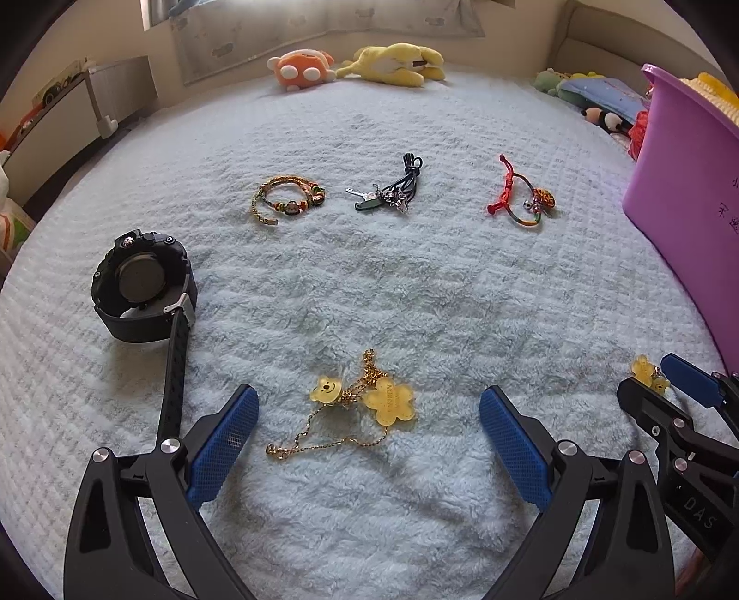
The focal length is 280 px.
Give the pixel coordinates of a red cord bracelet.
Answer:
(522, 199)

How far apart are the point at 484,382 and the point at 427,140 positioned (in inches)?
10.15

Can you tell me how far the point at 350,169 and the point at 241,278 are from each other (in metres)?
0.134

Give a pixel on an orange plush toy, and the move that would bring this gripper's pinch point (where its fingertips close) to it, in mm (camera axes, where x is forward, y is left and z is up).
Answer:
(305, 69), offset (286, 132, 526)

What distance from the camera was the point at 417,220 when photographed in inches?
6.82

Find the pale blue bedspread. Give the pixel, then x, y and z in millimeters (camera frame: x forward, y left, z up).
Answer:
(370,286), at (143, 0, 11)

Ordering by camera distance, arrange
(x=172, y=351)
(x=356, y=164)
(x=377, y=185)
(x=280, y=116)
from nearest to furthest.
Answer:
(x=172, y=351), (x=377, y=185), (x=356, y=164), (x=280, y=116)

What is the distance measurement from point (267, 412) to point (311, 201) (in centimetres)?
14.1

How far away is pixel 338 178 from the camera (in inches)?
8.21

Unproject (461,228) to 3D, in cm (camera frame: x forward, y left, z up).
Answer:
(16.9, -5.8, 5.1)

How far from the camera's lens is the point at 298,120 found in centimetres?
30.6

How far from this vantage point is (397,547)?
0.246 feet

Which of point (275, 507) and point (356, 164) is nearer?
point (275, 507)

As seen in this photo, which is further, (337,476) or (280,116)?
(280,116)

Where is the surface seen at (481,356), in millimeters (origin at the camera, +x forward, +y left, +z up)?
(118, -50, -21)

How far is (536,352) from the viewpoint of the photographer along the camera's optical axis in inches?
4.64

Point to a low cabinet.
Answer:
(69,116)

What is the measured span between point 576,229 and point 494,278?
4.60 inches

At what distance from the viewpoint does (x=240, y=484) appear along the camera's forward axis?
0.088 meters

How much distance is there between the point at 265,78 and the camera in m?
0.611

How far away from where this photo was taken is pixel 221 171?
227mm

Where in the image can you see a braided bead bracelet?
(289, 201)

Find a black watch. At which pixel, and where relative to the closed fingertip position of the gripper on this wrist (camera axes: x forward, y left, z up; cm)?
(139, 286), offset (-0.2, 13.9, 4.8)
